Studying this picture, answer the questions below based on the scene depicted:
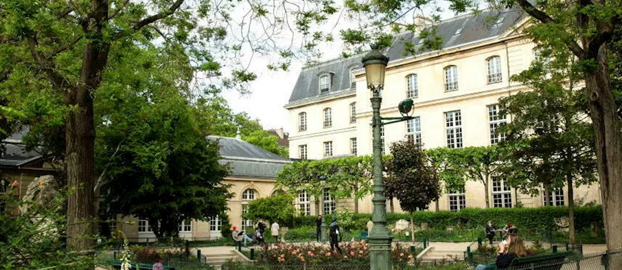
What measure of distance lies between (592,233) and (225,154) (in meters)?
24.0

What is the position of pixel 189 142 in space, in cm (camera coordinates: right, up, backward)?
(-498, -31, -2704)

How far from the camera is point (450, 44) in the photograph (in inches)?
1690

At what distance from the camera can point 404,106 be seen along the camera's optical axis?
11.0 meters

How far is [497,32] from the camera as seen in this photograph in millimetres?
40238

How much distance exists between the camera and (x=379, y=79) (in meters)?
10.6

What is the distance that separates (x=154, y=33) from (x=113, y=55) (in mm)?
1570

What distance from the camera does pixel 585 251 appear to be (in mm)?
23510

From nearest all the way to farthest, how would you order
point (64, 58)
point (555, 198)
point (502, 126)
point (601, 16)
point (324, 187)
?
point (601, 16) < point (64, 58) < point (502, 126) < point (555, 198) < point (324, 187)

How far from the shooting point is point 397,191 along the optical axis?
30.8m

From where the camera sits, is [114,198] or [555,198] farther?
[555,198]

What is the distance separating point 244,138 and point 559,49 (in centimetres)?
5500

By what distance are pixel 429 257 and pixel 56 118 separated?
13.7 meters

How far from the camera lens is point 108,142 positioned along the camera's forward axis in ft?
91.8

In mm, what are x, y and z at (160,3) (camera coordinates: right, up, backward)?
(-3005, 2640, -13108)

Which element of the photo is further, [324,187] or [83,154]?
[324,187]

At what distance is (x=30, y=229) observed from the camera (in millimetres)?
3922

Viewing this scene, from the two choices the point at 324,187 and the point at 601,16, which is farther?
the point at 324,187

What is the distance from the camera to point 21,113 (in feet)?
13.0

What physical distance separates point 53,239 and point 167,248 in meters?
21.7

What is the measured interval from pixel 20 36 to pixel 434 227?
2963 centimetres

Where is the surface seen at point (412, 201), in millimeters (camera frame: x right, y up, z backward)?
(4664, -3042, -30267)

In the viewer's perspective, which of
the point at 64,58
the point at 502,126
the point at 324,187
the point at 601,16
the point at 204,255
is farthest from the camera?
the point at 324,187
